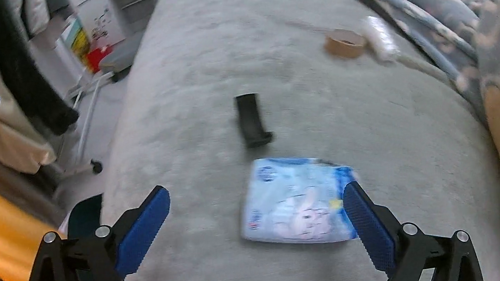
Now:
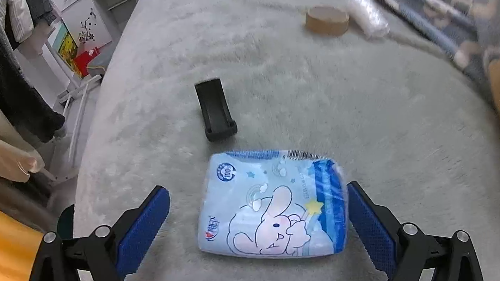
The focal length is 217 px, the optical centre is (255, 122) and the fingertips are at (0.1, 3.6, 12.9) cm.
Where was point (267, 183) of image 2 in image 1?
[299, 184]
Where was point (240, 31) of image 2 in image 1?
[267, 47]
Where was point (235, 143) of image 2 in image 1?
[269, 150]
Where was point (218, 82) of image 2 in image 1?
[254, 96]
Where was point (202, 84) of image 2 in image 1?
[240, 97]
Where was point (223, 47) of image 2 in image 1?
[252, 62]
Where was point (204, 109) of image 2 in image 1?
[243, 120]
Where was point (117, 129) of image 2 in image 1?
[153, 131]
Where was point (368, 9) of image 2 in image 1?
[382, 34]
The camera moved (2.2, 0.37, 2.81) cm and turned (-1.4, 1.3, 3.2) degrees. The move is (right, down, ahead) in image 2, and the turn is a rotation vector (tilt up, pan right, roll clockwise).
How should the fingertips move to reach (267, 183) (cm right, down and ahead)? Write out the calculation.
Match in image 1: (299, 184)
Lens distortion: too large to triangulate
Estimated depth ≈ 11.0 cm
Right of the camera = (x − centre x) × depth ÷ focal length = (267 − 255) × 11.0 ÷ 217 = 0.6 cm
Down from the camera = (y − centre y) × depth ÷ focal length = (183 − 122) × 11.0 ÷ 217 = 3.1 cm
Offset = (right, down, depth) − fingertips = (0.6, 3.1, 11.0) − (0.1, 3.6, 12.9) = (0.5, -0.5, -1.9) cm
If I closed now, would that point be between the fingertips? yes
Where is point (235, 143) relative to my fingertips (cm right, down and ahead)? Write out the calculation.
Match in image 1: (269, 150)
Lens distortion: small
Without the rotation = (269, 150) rotated by (1.4, -1.3, -3.2) degrees = (265, 144)
Shift in x = 265 − 235 = 30 px
Pixels from centre = 265 − 255 = 10 px
Depth = (focal length × move right − pixels from centre × move ahead) ÷ shift = (217 × 2.2 − 10 × 2.81) ÷ 30 = (477.4 − 28.1) ÷ 30 = 449.3 ÷ 30 = 15.0 cm
Right of the camera = (x − centre x) × depth ÷ focal length = (235 − 255) × 15.0 ÷ 217 = -1.4 cm
Down from the camera = (y − centre y) × depth ÷ focal length = (143 − 122) × 15.0 ÷ 217 = 1.5 cm
Offset = (right, down, depth) − fingertips = (-1.4, 1.5, 15.0) − (0.1, 3.6, 12.9) = (-1.5, -2.1, 2.1) cm
If I closed now, would that point be between the fingertips? no
